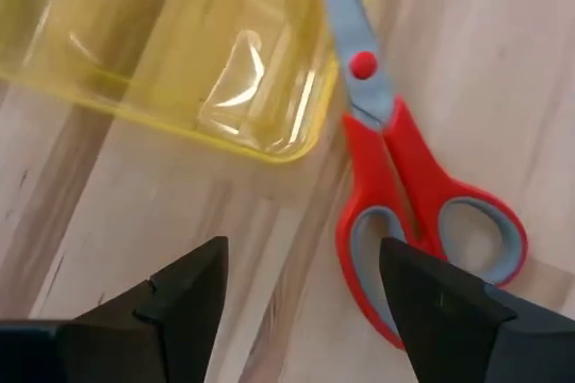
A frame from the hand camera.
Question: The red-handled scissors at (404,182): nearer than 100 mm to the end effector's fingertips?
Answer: yes

